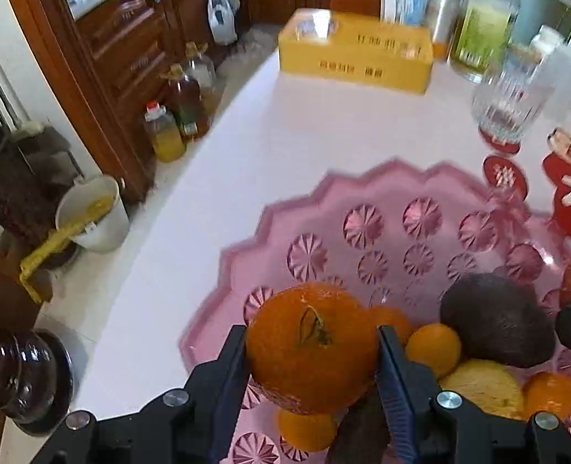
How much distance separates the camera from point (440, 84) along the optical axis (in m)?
0.373

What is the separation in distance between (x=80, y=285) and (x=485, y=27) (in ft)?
4.304

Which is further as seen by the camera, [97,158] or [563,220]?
[97,158]

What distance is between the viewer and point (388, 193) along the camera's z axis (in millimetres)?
215

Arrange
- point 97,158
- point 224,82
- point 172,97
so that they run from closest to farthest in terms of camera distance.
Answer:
point 97,158, point 172,97, point 224,82

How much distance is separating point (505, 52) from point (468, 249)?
0.321 metres

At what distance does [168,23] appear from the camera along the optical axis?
1135mm

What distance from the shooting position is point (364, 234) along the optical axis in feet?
0.720

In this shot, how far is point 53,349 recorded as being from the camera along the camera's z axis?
806 millimetres

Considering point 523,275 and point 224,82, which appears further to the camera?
point 224,82

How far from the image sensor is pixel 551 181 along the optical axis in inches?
11.35

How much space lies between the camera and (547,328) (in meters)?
0.152

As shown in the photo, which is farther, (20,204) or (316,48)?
(20,204)

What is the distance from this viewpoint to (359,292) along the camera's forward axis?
221mm

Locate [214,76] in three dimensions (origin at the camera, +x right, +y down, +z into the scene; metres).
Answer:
(-0.325, -0.693, 1.382)

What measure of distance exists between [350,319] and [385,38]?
0.373 metres

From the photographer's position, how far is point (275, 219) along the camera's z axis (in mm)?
197

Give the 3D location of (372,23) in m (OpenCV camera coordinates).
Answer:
(0.107, -0.271, 0.369)

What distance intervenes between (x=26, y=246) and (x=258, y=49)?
1.529m

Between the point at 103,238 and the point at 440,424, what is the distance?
1191 millimetres

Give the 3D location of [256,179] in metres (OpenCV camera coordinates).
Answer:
(-0.026, -0.046, 0.299)

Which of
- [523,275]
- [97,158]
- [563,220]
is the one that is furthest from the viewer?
[97,158]

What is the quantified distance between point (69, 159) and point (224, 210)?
3.554 feet
